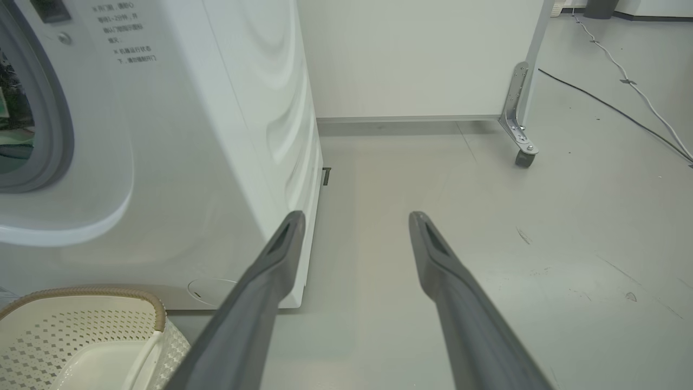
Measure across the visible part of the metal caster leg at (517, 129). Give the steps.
Actual size ≈ 24.9 cm
Endpoints: (512, 78), (522, 166)
Size in the image = √((522 - 512)² + (166 - 78)²) = 89 px
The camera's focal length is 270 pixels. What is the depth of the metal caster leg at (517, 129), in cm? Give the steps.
Depth = focal length · actual size / size in the image = 270 · 24.9 / 89 = 75.5 cm
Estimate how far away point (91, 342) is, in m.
0.434
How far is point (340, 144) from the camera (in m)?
0.886
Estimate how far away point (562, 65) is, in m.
1.292
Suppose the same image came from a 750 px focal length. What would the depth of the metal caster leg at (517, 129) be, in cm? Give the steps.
Depth = focal length · actual size / size in the image = 750 · 24.9 / 89 = 209.8 cm
